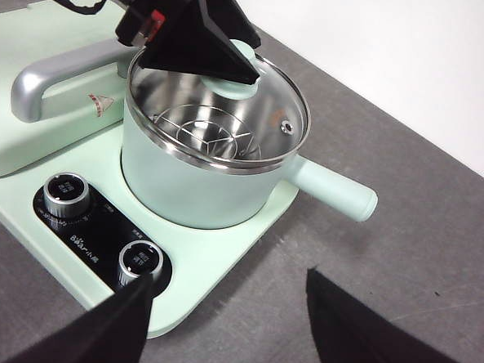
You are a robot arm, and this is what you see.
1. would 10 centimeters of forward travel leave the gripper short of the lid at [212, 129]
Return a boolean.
true
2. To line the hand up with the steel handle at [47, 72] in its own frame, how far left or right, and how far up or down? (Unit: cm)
left by 14.5, up by 5.6
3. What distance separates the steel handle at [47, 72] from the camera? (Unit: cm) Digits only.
29.4
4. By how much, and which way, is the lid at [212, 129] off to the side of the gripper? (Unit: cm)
left by 1.7
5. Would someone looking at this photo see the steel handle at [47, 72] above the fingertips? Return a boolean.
true
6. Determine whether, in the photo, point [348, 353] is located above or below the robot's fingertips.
below
